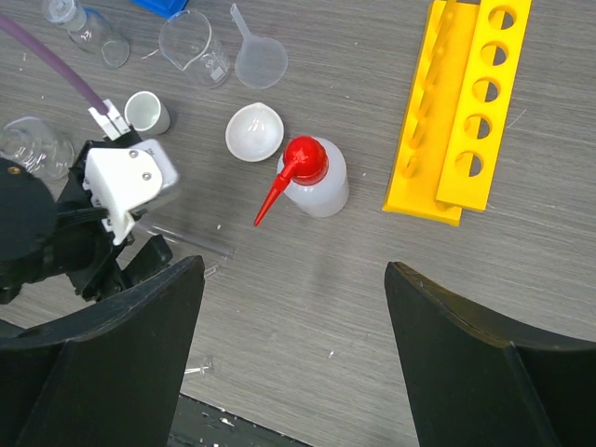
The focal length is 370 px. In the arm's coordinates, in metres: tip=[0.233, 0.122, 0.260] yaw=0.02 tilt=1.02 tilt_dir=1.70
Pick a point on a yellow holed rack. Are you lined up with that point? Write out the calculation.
Yellow holed rack: pixel (467, 27)
Spot straight below the gripper: (338, 271)
Offset right in the image ≈ 0.136 m
Offset up in the image ≈ 0.243 m
Image right, in the arm's axes = (cos(yaw), sin(yaw)) = (cos(0.02), sin(0.02)) = (1.000, 0.020)
Image up, in the arm's axes = (-sin(yaw), cos(yaw)) = (-0.020, 1.000)
Move = offset right × image right + offset up × image up = 0.136 × (1.000, 0.020) + 0.243 × (-0.020, 1.000) = (0.131, 0.246) m
Goal = tip + move = (0.233, 0.122) + (0.131, 0.246) = (0.364, 0.368) m
Distance to move = √(0.131² + 0.246²) = 0.279 m
Lined up (within 0.02 m)? 0.279 ≥ 0.02, so no
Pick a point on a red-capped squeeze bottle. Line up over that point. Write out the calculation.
Red-capped squeeze bottle: pixel (311, 177)
Spot straight below the gripper: (338, 271)
Offset right in the image ≈ -0.009 m
Offset up in the image ≈ 0.068 m
Image right, in the arm's axes = (cos(yaw), sin(yaw)) = (cos(0.02), sin(0.02)) = (1.000, 0.020)
Image up, in the arm's axes = (-sin(yaw), cos(yaw)) = (-0.020, 1.000)
Move = offset right × image right + offset up × image up = -0.009 × (1.000, 0.020) + 0.068 × (-0.020, 1.000) = (-0.010, 0.068) m
Goal = tip + move = (0.233, 0.122) + (-0.010, 0.068) = (0.223, 0.190) m
Distance to move = √((-0.010)² + 0.068²) = 0.069 m
Already lined up (within 0.02 m)? 0.069 ≥ 0.02, so no
